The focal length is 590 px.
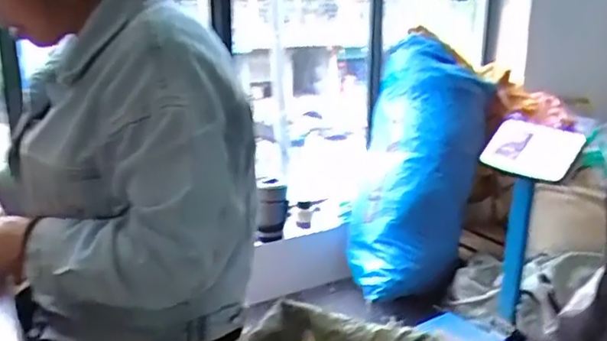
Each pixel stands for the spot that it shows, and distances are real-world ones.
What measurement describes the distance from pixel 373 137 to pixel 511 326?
2.809ft

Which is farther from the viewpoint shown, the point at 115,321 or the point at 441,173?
the point at 441,173

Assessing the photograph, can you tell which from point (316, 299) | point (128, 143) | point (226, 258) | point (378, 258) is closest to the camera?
point (128, 143)

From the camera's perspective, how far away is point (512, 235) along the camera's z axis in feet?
5.919

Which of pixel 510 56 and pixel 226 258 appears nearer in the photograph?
pixel 226 258

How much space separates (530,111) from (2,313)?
215.5 centimetres

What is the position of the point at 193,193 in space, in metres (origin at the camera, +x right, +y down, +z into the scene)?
(-0.116, 0.024, 0.624)

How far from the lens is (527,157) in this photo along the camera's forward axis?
5.456 ft

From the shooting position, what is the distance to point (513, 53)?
2624 mm

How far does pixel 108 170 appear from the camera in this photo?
2.202 feet

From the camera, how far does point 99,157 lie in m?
0.651

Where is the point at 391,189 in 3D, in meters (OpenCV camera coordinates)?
(0.312, 0.066, 2.095)

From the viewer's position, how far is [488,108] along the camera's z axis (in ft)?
7.893

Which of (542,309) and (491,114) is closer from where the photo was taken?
(542,309)

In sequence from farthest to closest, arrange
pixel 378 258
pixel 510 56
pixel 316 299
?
pixel 510 56
pixel 316 299
pixel 378 258

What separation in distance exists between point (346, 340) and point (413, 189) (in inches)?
54.24

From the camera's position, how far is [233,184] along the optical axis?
2.244 feet

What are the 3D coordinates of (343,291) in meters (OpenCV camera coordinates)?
(0.156, 0.472, 2.308)

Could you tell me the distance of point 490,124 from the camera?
7.888 ft

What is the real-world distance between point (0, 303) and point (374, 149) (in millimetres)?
1686

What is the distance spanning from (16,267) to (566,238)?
1.985 meters

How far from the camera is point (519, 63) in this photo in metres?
2.684

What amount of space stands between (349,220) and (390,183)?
0.323 m
